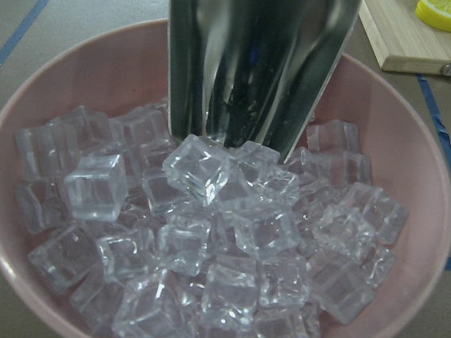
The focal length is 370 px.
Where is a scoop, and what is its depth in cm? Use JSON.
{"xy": [260, 58], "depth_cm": 20.8}
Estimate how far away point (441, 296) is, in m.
0.235
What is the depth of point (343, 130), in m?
0.228
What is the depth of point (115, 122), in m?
0.213
